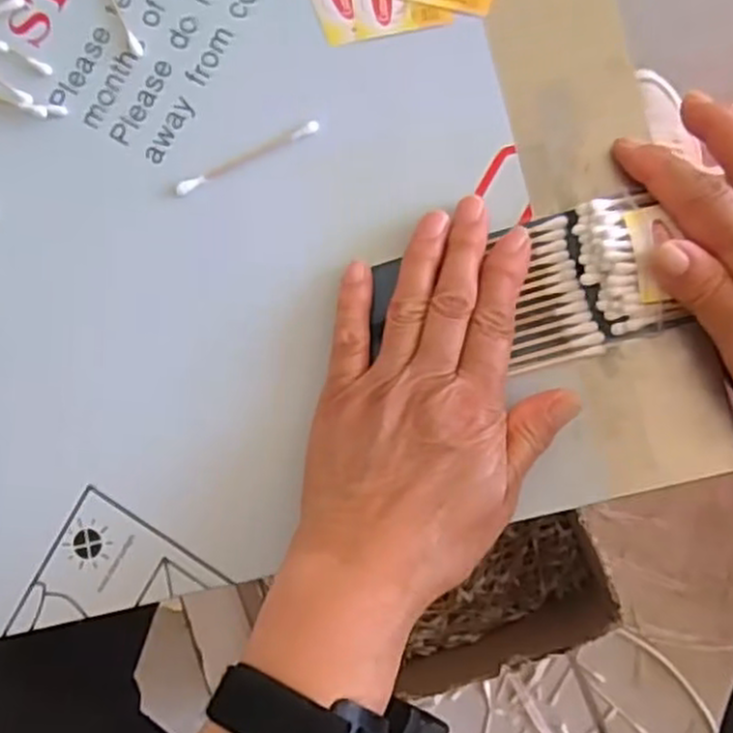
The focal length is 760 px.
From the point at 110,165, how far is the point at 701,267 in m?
0.268

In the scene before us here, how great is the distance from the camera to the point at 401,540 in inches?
11.37

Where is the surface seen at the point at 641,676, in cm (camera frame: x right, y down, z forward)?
(26.5, 29.8, 73.8)

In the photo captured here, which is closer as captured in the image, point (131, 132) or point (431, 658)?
point (131, 132)

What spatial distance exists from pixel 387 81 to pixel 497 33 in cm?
5.3

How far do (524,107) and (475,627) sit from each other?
1.701 ft

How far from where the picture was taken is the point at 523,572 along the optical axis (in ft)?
2.369

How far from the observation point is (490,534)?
0.302 metres

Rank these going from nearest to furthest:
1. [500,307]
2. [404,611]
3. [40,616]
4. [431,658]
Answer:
[404,611]
[500,307]
[40,616]
[431,658]

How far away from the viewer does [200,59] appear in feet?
1.180

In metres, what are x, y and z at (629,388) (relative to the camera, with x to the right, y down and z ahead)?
(0.113, 0.009, 0.329)

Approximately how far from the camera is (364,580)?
11.03 inches

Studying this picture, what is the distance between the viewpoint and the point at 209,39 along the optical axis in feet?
1.181

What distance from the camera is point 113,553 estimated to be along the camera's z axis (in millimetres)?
352

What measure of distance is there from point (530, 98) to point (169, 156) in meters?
0.169

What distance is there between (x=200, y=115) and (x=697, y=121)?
8.83 inches

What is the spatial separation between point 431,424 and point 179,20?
9.02 inches

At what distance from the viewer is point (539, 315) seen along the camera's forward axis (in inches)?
13.06

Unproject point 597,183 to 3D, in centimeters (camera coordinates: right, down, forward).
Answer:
(10.1, -8.1, 33.6)

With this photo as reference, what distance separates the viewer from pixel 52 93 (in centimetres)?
36.3

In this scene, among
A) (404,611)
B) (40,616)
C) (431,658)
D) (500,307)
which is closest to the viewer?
(404,611)

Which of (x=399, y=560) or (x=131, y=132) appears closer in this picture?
(x=399, y=560)

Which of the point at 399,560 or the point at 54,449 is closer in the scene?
the point at 399,560
